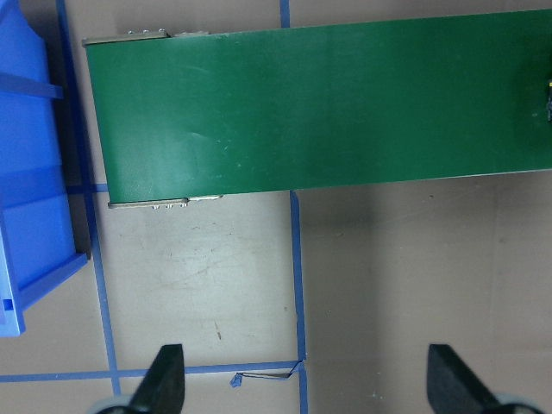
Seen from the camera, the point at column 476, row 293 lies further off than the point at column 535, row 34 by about 12cm.
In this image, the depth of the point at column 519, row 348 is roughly 50cm.
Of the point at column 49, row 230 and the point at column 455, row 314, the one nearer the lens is the point at column 49, row 230.
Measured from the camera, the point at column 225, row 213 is 47cm away.
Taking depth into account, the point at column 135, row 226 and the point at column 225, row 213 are 11cm apart.
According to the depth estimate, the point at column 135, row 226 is 47cm from the camera.
